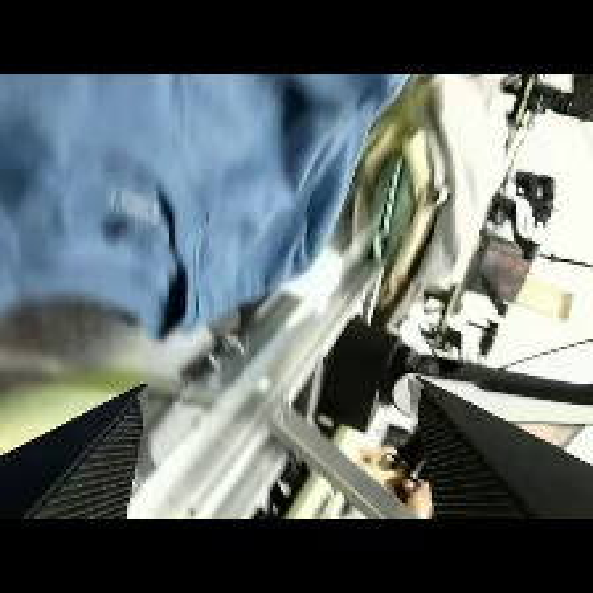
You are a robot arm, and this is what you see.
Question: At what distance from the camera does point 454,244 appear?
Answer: 87.8cm

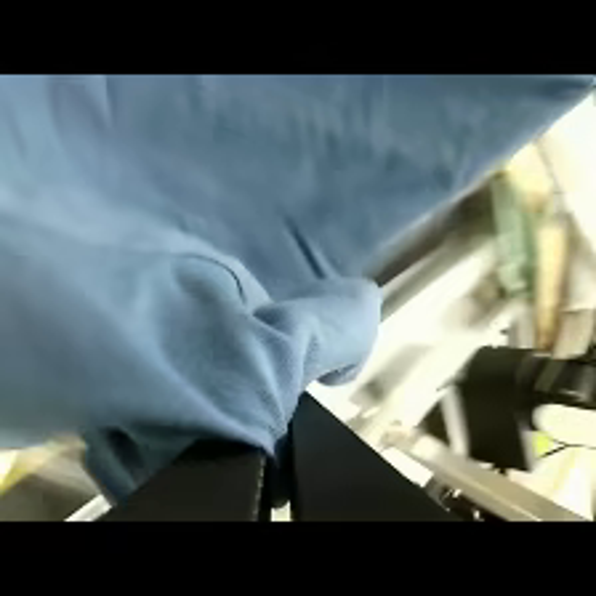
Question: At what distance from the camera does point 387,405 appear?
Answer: 66.4cm

